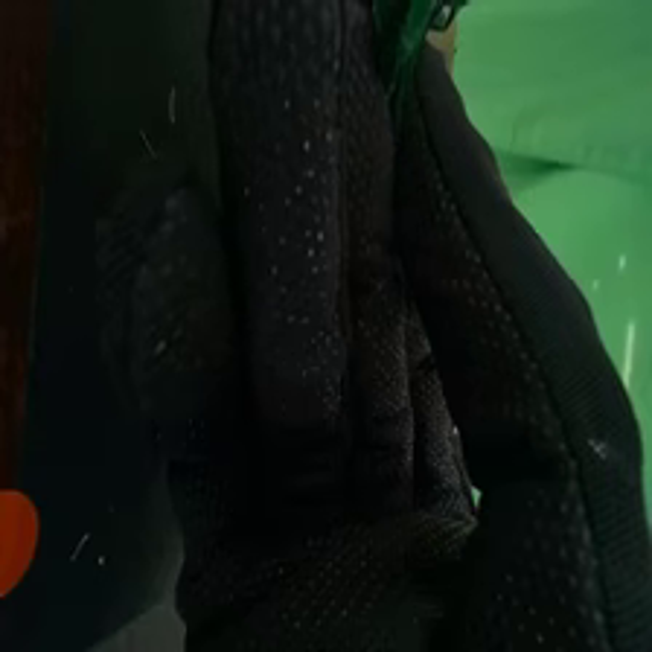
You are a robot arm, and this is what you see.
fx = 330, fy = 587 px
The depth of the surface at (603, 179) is 41.0 inches.
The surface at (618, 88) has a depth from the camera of 40.2 inches.
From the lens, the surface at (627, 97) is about 39.8 inches away.
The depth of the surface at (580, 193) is 42.2 inches.
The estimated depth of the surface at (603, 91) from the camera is 40.8 inches.
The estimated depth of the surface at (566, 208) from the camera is 42.8 inches.
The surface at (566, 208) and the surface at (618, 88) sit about 9.3 inches from each other.
